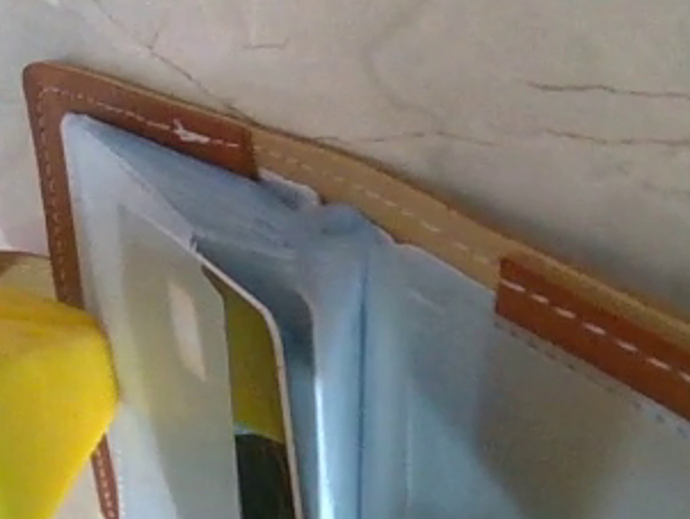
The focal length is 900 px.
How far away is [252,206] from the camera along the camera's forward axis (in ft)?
0.355

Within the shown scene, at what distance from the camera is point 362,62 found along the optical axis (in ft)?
0.326

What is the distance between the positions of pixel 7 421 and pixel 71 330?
0.022m

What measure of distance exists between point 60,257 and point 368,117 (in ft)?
0.266

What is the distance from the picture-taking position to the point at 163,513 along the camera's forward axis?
140 mm

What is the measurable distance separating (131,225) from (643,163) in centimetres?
6.9

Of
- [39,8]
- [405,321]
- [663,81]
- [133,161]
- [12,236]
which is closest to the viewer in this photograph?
[663,81]

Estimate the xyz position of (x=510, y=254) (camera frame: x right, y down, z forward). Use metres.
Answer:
(0.016, 0.000, 0.089)

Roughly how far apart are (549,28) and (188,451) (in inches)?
2.91

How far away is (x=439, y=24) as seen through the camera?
0.296 ft

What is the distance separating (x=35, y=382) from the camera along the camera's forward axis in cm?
12.8

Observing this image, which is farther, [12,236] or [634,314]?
[12,236]

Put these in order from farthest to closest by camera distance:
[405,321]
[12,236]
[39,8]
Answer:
[12,236] > [39,8] > [405,321]

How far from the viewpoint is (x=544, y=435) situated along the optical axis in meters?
0.088

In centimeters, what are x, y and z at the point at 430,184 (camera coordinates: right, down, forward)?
(0.9, -0.8, 9.9)

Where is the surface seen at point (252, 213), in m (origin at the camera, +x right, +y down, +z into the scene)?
(-0.011, -0.005, 0.106)

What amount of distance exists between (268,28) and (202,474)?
0.059 metres

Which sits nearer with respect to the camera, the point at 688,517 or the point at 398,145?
the point at 688,517

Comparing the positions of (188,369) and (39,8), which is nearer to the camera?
(188,369)

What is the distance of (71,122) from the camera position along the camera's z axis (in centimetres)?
13.8

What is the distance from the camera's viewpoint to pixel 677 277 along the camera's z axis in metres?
0.082

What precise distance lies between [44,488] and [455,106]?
3.30 inches

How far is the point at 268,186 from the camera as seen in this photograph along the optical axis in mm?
113
